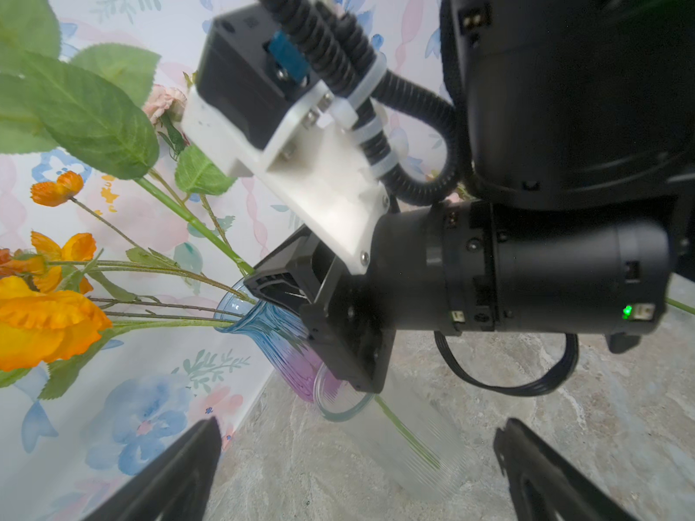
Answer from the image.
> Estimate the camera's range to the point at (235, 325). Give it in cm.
roughly 37.5 cm
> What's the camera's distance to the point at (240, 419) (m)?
roughly 0.599 m
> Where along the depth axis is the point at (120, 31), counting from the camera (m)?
roughly 0.473 m
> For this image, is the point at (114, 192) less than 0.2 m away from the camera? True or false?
false
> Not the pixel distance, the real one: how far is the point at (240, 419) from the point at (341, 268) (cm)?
roughly 59.8 cm
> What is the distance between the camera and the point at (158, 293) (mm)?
roughly 508 mm
